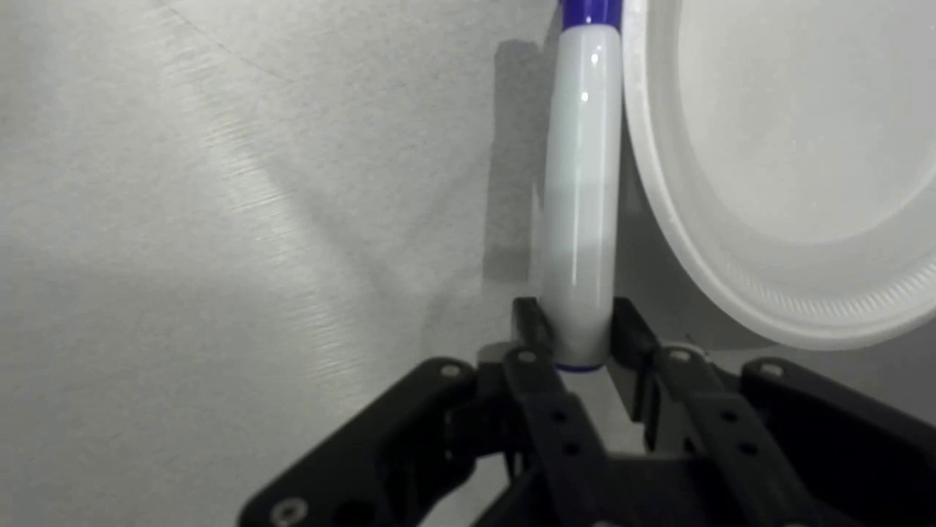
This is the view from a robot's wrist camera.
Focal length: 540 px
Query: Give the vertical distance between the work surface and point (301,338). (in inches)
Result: 0.0 inches
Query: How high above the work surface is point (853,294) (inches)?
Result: 1.0 inches
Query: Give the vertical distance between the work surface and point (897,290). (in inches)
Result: 1.1 inches
